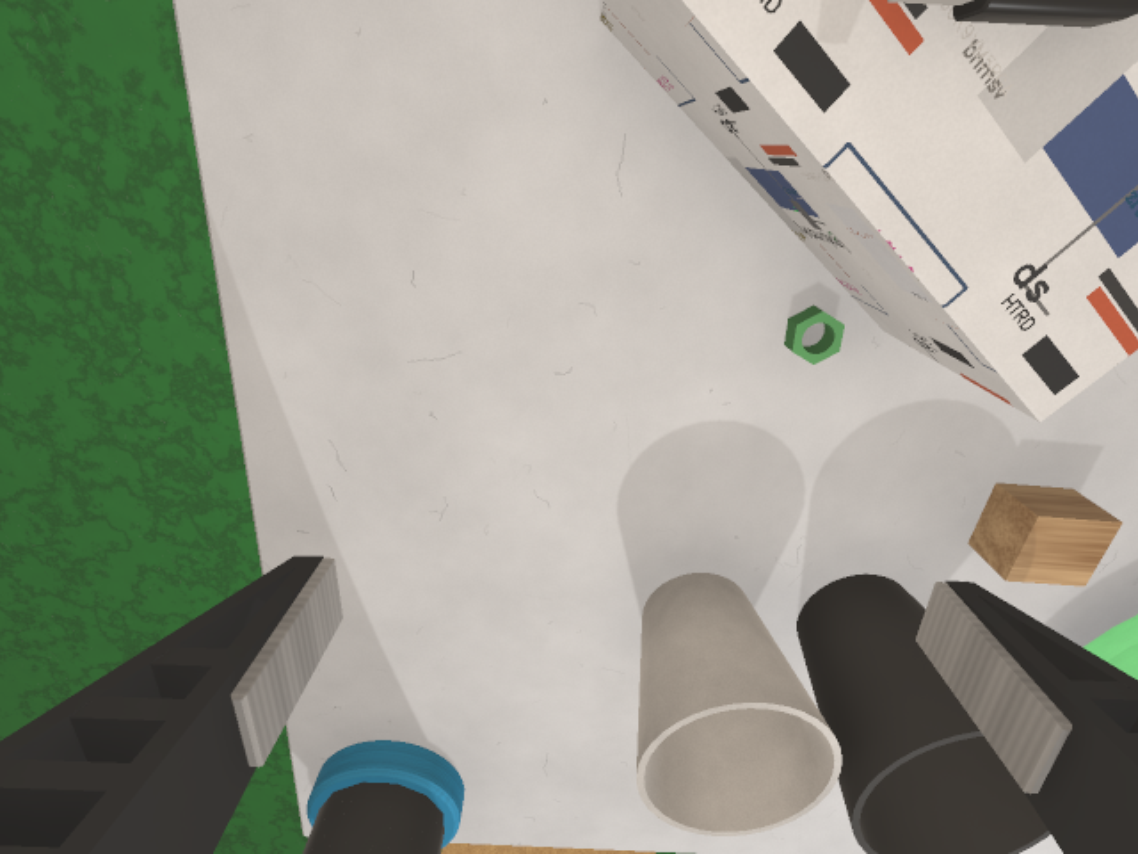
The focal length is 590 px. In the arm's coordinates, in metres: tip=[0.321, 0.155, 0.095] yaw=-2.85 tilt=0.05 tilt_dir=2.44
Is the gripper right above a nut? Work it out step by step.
Nut: at (824, 344)
Spot straight below the gripper: (592, 310)
Offset right in the image ≈ 0.095 m
Offset up in the image ≈ -0.009 m
Image right, in the arm's axes = (cos(yaw), sin(yaw)) = (cos(-2.85), sin(-2.85)) = (-0.958, -0.287)
Image up, in the arm's axes = (-sin(yaw), cos(yaw)) = (0.287, -0.958)
Move = offset right × image right + offset up × image up = 0.095 × (-0.958, -0.287) + (-0.009) × (0.287, -0.958) = (-0.094, -0.019) m
New position = tip + move = (0.321, 0.155) + (-0.094, -0.019) = (0.227, 0.136) m
Distance to move = √((-0.094)² + (-0.019)²) = 0.096 m
Lined up (within 0.02 m)? 0.096 ≥ 0.02, so no
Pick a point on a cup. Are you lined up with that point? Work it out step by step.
Cup: at (900, 723)
Spot straight below the gripper: (592, 310)
Offset right in the image ≈ 0.120 m
Offset up in the image ≈ -0.130 m
Image right, in the arm's axes = (cos(yaw), sin(yaw)) = (cos(-2.85), sin(-2.85)) = (-0.958, -0.287)
Image up, in the arm's axes = (-sin(yaw), cos(yaw)) = (0.287, -0.958)
Move = offset right × image right + offset up × image up = 0.120 × (-0.958, -0.287) + (-0.130) × (0.287, -0.958) = (-0.152, 0.090) m
New position = tip + move = (0.321, 0.155) + (-0.152, 0.090) = (0.169, 0.245) m
Distance to move = √((-0.152)² + 0.090²) = 0.177 m
Lined up (within 0.02 m)? 0.177 ≥ 0.02, so no
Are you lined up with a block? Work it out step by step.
Block: at (1042, 534)
Spot straight below the gripper: (592, 310)
Offset right in the image ≈ 0.200 m
Offset up in the image ≈ -0.084 m
Image right, in the arm's axes = (cos(yaw), sin(yaw)) = (cos(-2.85), sin(-2.85)) = (-0.958, -0.287)
Image up, in the arm's axes = (-sin(yaw), cos(yaw)) = (0.287, -0.958)
Move = offset right × image right + offset up × image up = 0.200 × (-0.958, -0.287) + (-0.084) × (0.287, -0.958) = (-0.216, 0.023) m
New position = tip + move = (0.321, 0.155) + (-0.216, 0.023) = (0.105, 0.178) m
Distance to move = √((-0.216)² + 0.023²) = 0.217 m
Lined up (within 0.02 m)? 0.217 ≥ 0.02, so no
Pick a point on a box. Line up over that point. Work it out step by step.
Box: at (1014, 161)
Spot straight below the gripper: (592, 310)
Offset right in the image ≈ 0.089 m
Offset up in the image ≈ 0.061 m
Image right, in the arm's axes = (cos(yaw), sin(yaw)) = (cos(-2.85), sin(-2.85)) = (-0.958, -0.287)
Image up, in the arm's axes = (-sin(yaw), cos(yaw)) = (0.287, -0.958)
Move = offset right × image right + offset up × image up = 0.089 × (-0.958, -0.287) + 0.061 × (0.287, -0.958) = (-0.068, -0.084) m
New position = tip + move = (0.321, 0.155) + (-0.068, -0.084) = (0.253, 0.071) m
Distance to move = √((-0.068)² + (-0.084)²) = 0.108 m
Lined up before the move (within 0.02 m)? 0.108 ≥ 0.02, so no
